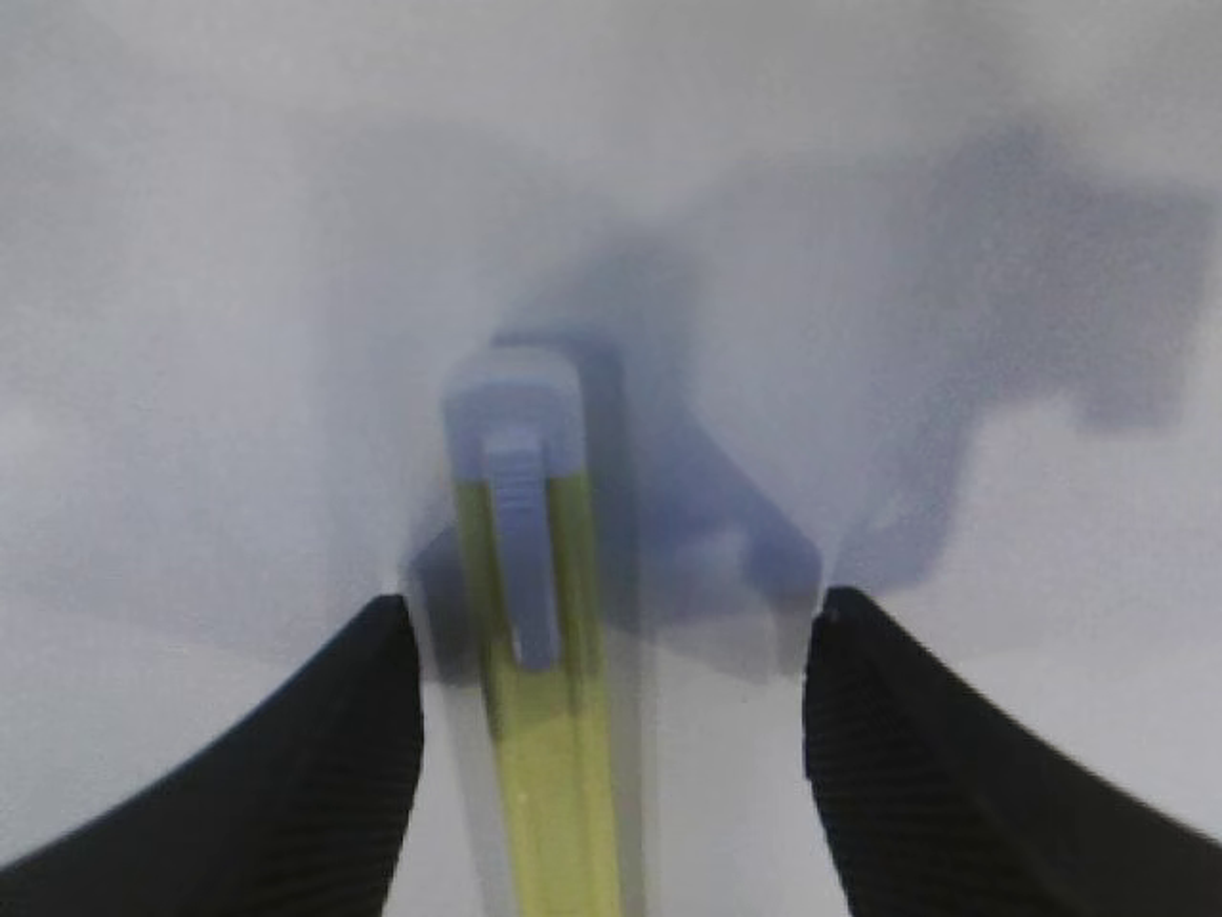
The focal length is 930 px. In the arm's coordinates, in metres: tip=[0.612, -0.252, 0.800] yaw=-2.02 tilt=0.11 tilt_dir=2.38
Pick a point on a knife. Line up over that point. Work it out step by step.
Knife: pixel (554, 765)
Going straight down, the gripper lands at: (605, 618)
Gap right in the picture: about -0.006 m
Gap up in the picture: about -0.016 m
Picture right, in the arm's axes = (cos(yaw), sin(yaw)) = (cos(-2.02), sin(-2.02)) = (-0.434, -0.901)
Picture up, in the arm's axes = (-sin(yaw), cos(yaw)) = (0.901, -0.434)
Move = gap right * picture right + gap up * picture up = -0.006 * (-0.434, -0.901) + (-0.016) * (0.901, -0.434) = (-0.012, 0.012) m
Target = tip + move = (0.612, -0.252) + (-0.012, 0.012) = (0.600, -0.240) m
Distance to move = sqrt((-0.012)^2 + 0.012^2) = 0.017 m
Lined up already (within 0.02 m)? 0.017 < 0.02, so yes
